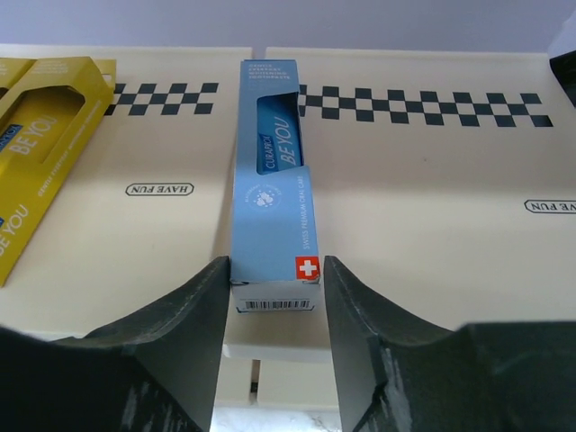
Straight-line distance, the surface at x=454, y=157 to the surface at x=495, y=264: 7.8 centimeters.
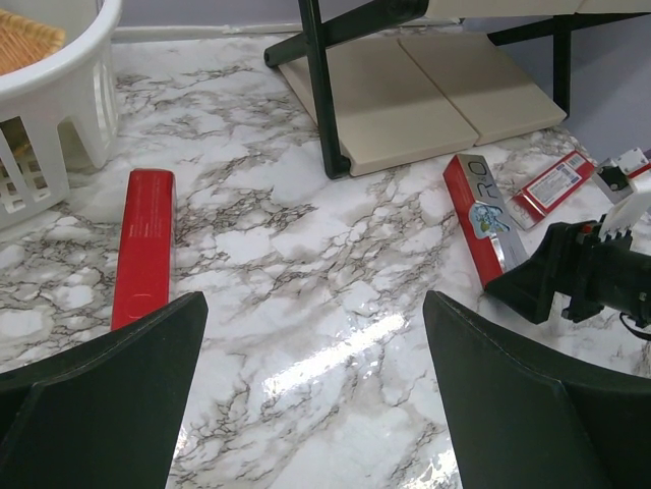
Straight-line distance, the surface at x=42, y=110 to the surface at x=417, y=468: 41.6 centimeters.
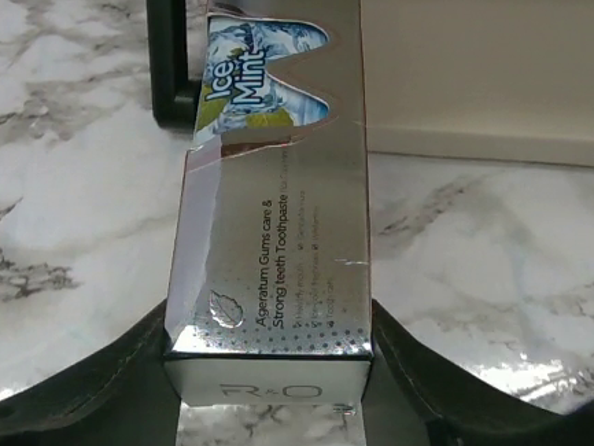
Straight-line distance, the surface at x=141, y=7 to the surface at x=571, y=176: 25.2 centimeters.
